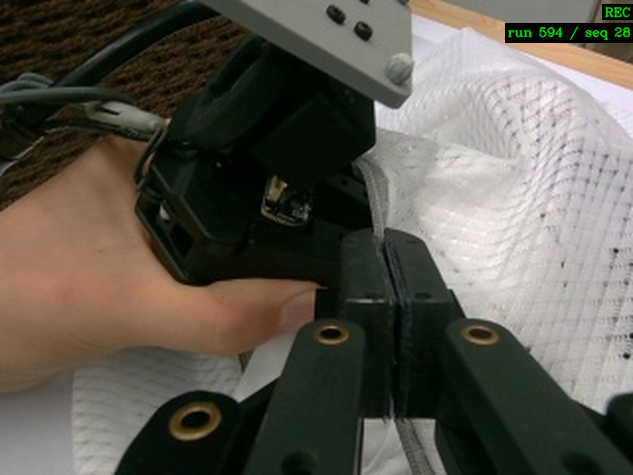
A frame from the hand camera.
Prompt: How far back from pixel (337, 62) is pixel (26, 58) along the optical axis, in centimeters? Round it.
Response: 16 centimeters

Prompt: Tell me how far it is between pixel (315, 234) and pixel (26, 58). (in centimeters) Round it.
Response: 21 centimeters

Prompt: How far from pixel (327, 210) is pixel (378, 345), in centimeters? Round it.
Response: 9 centimeters

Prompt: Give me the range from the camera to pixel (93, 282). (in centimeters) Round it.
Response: 13 centimeters

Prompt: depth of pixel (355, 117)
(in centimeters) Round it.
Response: 10 centimeters

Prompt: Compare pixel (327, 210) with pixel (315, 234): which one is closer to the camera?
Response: pixel (315, 234)

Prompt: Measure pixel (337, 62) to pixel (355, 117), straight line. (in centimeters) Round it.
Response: 2 centimeters

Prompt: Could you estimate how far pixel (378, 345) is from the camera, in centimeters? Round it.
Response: 8 centimeters

